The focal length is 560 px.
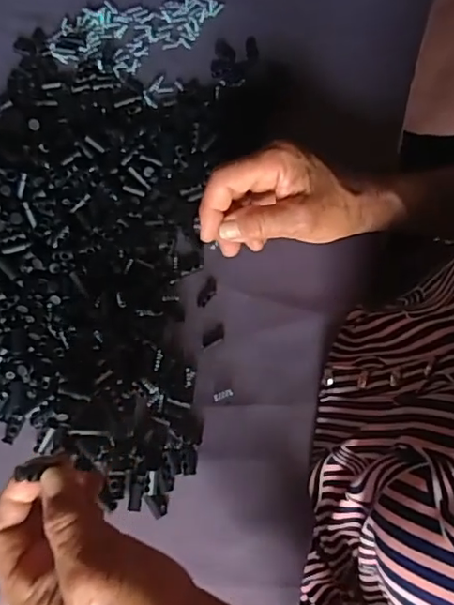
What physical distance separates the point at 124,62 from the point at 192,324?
246 millimetres

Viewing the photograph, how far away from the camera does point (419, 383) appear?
0.294m

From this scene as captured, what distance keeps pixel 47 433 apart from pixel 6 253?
0.135m

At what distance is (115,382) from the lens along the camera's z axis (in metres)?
0.399

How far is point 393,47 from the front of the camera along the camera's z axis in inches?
19.43

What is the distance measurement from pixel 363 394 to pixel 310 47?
314mm

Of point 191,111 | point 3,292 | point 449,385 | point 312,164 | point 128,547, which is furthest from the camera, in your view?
point 191,111

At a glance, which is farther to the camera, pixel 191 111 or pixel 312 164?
pixel 191 111

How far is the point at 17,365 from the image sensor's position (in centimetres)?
38.5

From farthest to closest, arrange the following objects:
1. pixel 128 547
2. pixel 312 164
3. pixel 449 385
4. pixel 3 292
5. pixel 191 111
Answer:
pixel 191 111 → pixel 3 292 → pixel 312 164 → pixel 128 547 → pixel 449 385

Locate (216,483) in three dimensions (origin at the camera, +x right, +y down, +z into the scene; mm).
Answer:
(-8, 123, 384)

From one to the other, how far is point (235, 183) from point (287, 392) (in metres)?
0.152

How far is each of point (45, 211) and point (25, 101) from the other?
0.383 ft

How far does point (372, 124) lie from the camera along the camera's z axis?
0.464 metres

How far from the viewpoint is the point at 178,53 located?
19.33 inches

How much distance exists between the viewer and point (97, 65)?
0.482 m

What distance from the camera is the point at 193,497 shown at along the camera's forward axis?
1.246 feet

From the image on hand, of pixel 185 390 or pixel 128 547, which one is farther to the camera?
pixel 185 390

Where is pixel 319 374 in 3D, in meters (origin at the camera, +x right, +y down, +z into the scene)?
(0.066, 0.052, 0.405)

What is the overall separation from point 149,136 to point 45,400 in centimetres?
22.1

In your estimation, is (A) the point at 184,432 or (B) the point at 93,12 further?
(B) the point at 93,12

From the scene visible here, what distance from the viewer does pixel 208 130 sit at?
0.452m

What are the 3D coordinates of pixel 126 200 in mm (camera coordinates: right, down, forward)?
(-78, -79, 429)
